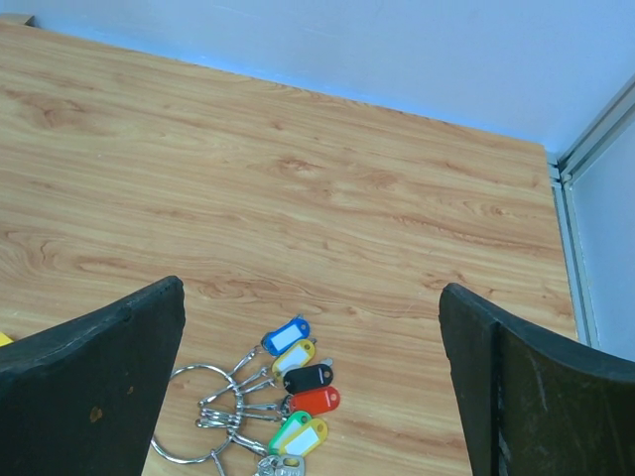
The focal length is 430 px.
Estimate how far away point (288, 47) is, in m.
0.593
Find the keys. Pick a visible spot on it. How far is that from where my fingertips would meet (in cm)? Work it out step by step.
Where the fingertips would meet: at (311, 287), depth ≈ 14.9 cm
Keys: at (314, 401), depth ≈ 39.5 cm
Forward = object depth − fingertip depth = 39.5 − 14.9 = 24.6 cm
Right of the fingertips ≈ -0.7 cm
Down from the fingertips ≈ 13.6 cm
Straight-line distance = √(forward² + right² + down²) = √(24.6² + (-0.7)² + 13.6²) = 28.1 cm
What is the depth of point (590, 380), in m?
0.061
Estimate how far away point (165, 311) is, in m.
0.130
